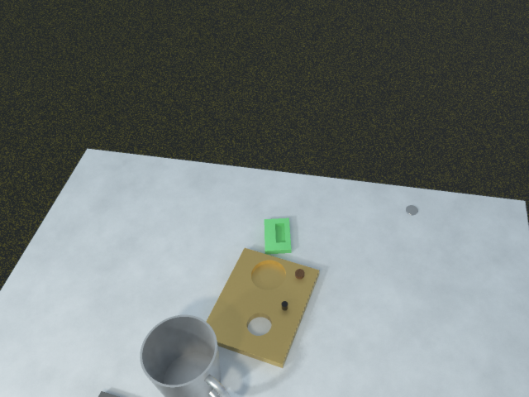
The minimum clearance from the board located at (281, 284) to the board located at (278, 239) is 0.6 cm.
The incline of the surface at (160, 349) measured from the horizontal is 86°.
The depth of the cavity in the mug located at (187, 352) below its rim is 9.0 cm.
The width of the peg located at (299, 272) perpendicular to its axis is 1.4 cm.
